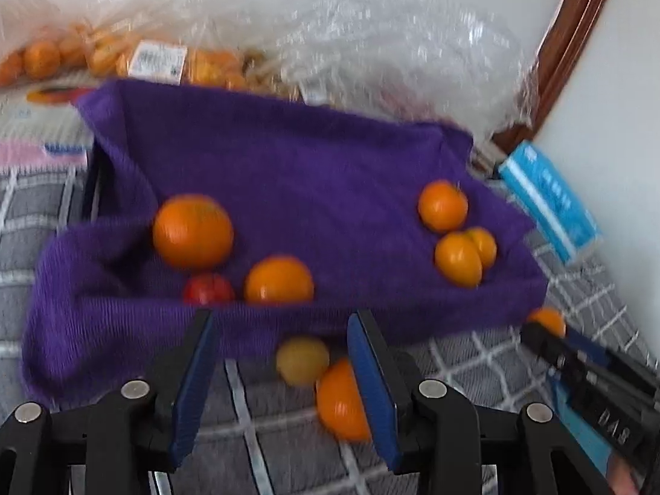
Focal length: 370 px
Q: Quick one: is the small yellow fruit at pixel x=302, y=361 under 0.011 meters wide? Format: JSON
A: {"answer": false}
Q: Depth of the orange at pixel x=342, y=400 from the viewer (m)? Format: JSON
A: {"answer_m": 0.143}
Q: Give the 3D distance separating the small yellow fruit at pixel x=302, y=361 and the orange at pixel x=342, y=400. Use m. Format: JSON
A: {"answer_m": 0.025}
